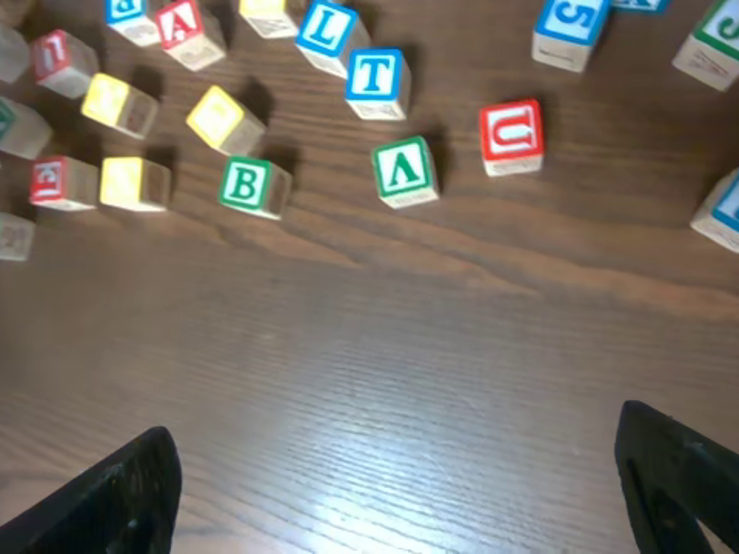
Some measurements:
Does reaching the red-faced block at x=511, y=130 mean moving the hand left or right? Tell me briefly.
Right, that's it.
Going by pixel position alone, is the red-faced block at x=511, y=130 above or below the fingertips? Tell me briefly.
The red-faced block at x=511, y=130 appears above the fingertips in the picture.
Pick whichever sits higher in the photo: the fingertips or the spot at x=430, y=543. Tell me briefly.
The fingertips are higher in the photo.
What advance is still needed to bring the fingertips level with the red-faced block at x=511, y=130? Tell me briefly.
193 mm more.
